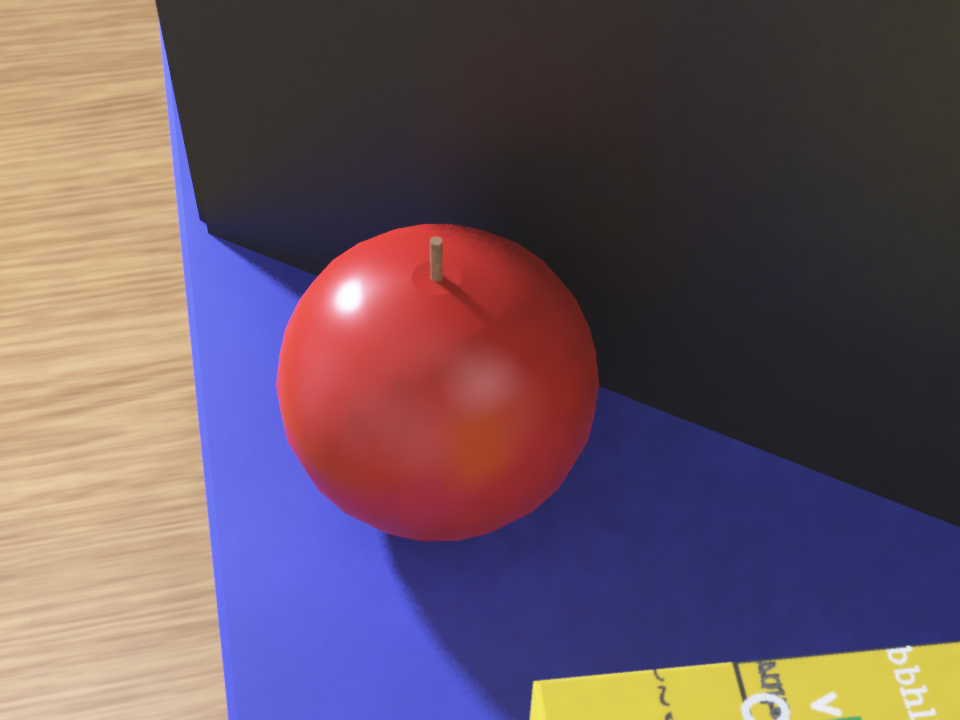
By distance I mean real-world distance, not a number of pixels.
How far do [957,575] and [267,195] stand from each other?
0.645 ft

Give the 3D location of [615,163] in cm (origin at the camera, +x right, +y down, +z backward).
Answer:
(2.9, -4.2, -27.5)

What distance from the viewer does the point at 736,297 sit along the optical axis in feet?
0.935

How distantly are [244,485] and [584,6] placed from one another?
0.138 meters

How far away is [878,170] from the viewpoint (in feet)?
0.804

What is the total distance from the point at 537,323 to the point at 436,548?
66 millimetres

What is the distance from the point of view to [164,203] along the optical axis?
145.7cm

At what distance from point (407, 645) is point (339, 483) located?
42 millimetres

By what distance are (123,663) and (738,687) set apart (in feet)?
3.200

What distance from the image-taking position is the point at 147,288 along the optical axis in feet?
4.483

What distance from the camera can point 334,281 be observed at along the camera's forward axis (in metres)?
0.268

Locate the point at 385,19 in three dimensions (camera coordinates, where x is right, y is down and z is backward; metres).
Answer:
(-0.021, -0.074, -0.278)

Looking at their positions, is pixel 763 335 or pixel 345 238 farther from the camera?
pixel 345 238

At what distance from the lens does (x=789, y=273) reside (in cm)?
27.3

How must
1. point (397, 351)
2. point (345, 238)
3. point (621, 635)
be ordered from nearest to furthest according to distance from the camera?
point (397, 351) < point (621, 635) < point (345, 238)

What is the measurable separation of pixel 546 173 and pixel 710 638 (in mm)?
110

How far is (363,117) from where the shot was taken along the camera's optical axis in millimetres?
302

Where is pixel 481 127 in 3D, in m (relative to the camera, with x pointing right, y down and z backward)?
(0.000, -0.052, -0.286)

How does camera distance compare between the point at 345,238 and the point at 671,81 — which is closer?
the point at 671,81

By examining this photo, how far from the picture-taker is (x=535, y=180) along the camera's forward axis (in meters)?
0.290

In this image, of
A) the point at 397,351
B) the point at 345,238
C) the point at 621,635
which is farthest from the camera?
the point at 345,238

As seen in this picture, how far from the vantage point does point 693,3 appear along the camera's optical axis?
23.9 centimetres
